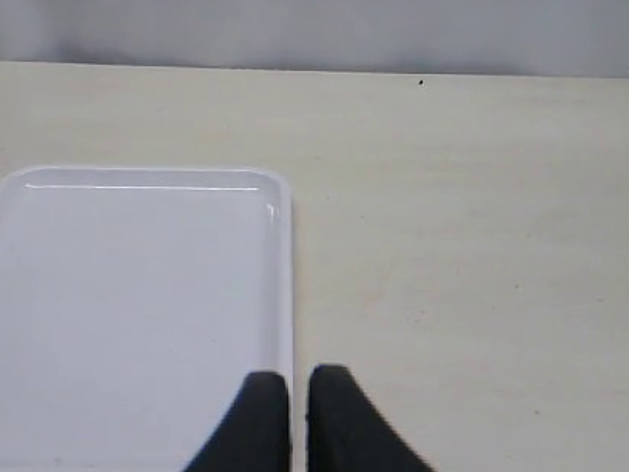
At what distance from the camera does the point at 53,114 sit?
24.50 inches

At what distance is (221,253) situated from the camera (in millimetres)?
467

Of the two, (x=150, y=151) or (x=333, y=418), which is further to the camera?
(x=150, y=151)

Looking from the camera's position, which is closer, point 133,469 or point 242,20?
point 133,469

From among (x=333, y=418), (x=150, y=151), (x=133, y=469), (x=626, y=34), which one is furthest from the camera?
(x=626, y=34)

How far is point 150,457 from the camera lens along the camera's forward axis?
0.34 metres

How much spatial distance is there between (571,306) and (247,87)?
0.36 meters

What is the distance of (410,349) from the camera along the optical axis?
1.334 ft

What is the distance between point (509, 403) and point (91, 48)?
52.7 centimetres

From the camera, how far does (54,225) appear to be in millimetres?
484

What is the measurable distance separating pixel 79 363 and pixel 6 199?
0.565 feet

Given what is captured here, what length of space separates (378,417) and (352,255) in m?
0.38

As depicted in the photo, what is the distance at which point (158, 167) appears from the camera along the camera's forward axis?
1.825 feet

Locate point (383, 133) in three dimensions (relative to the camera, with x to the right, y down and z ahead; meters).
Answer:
(0.055, -0.083, 0.619)

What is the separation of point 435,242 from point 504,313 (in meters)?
0.07

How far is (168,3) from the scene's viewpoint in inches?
27.27

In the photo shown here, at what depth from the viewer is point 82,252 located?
46.2 cm

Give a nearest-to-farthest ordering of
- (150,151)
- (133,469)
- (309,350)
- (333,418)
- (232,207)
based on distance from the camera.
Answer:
(333,418)
(133,469)
(309,350)
(232,207)
(150,151)

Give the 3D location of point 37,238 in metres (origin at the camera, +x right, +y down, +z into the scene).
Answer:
(-0.175, 0.001, 0.472)

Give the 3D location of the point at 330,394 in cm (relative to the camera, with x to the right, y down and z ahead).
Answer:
(0.2, 2.2, 10.4)

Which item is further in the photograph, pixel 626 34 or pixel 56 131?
pixel 626 34

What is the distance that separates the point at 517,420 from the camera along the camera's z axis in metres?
0.37

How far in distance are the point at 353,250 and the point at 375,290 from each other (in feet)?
0.14
